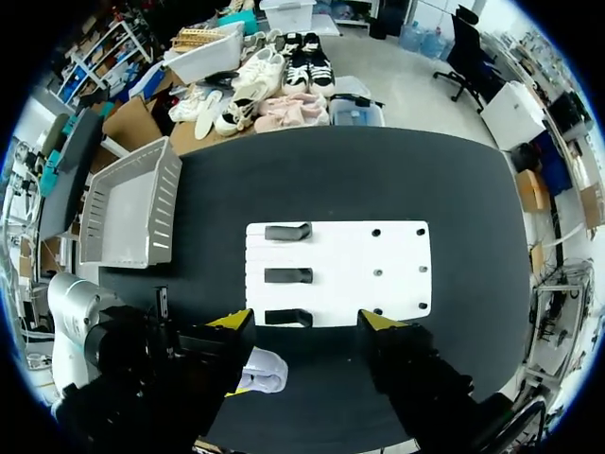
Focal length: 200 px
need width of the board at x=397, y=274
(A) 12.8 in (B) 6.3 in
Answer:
(B)
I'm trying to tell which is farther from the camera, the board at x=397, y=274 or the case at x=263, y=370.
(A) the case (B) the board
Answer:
(B)
